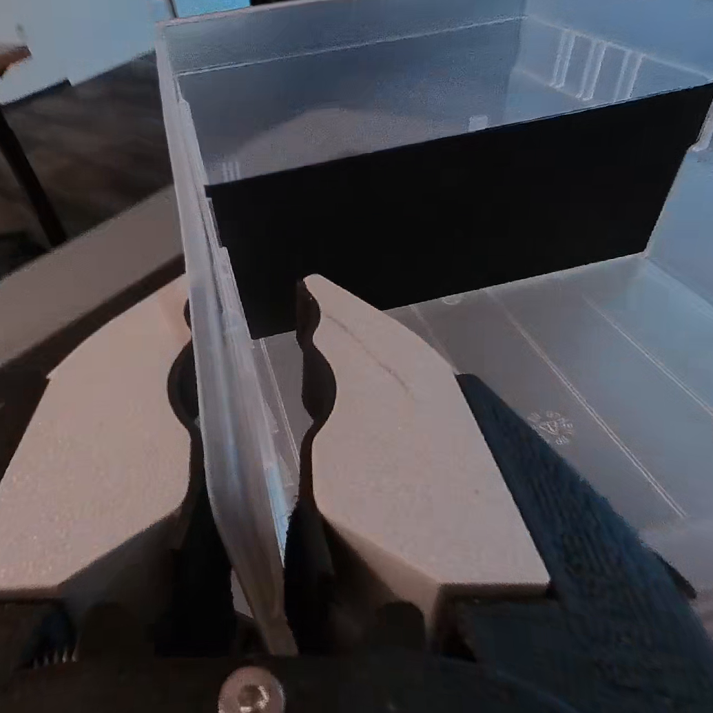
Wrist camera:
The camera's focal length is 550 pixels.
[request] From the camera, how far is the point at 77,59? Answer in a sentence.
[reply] Measured from the camera, the point at 77,59 is 153.2 inches away.
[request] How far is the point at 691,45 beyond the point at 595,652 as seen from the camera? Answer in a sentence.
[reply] In this image, the point at 691,45 is behind the point at 595,652 by roughly 6.8 inches.
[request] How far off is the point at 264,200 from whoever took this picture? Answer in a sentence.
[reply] The point at 264,200 appears at a camera distance of 7.4 inches.
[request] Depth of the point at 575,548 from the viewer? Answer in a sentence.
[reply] The point at 575,548 appears at a camera distance of 2.9 inches.
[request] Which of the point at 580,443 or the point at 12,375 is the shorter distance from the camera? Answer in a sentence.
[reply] Between the point at 580,443 and the point at 12,375, the lens is nearest to the point at 580,443.
